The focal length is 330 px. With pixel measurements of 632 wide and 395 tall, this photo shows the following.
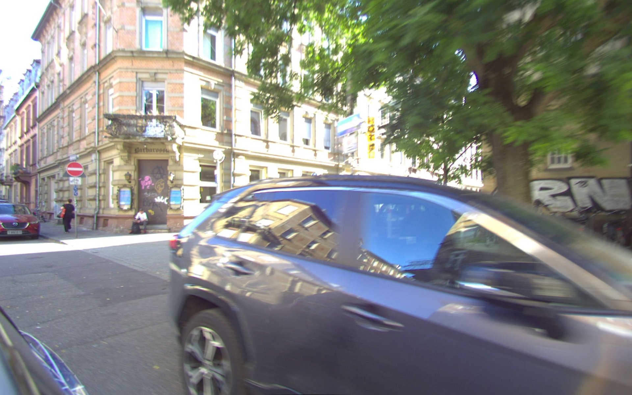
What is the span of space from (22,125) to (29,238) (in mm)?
27387

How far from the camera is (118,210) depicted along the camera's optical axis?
50.8 feet

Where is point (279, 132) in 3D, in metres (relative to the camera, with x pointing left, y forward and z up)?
(2.17, 22.76, 4.31)

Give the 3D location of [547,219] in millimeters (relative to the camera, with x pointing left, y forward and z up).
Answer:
(-1661, 2309, -159)

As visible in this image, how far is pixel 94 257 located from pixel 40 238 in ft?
26.4

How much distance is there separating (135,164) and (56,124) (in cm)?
1369

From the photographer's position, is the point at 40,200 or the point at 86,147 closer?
the point at 86,147

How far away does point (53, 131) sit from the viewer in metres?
25.3

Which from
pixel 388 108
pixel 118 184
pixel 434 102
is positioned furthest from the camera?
pixel 118 184

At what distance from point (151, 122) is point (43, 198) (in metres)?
19.4

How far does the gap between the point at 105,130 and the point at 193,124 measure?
3.72 meters

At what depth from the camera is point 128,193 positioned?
610 inches

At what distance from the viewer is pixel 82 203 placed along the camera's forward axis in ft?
64.0

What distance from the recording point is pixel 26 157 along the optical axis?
3250 cm

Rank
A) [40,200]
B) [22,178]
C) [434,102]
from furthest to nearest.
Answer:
[22,178], [40,200], [434,102]

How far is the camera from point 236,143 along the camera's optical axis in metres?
17.8

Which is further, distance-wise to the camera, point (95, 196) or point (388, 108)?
point (95, 196)

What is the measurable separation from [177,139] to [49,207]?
1900 cm

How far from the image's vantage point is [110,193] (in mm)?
17224

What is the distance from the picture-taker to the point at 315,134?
909 inches

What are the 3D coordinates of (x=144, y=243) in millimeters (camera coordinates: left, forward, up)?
(5575, 10949, -1539)

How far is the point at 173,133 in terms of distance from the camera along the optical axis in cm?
1505

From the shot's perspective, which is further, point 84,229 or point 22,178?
point 22,178
